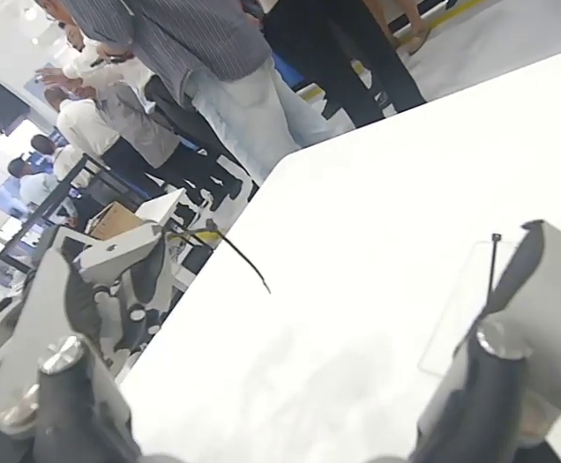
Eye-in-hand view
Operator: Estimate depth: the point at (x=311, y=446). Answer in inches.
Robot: 11.9 inches
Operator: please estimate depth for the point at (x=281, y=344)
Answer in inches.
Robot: 16.2 inches
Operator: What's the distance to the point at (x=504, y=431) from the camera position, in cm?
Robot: 6.4 centimetres
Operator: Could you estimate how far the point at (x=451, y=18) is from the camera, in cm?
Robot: 209.5 centimetres
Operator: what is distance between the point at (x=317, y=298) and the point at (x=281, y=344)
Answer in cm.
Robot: 5.9 centimetres
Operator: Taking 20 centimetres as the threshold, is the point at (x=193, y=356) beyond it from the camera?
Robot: yes
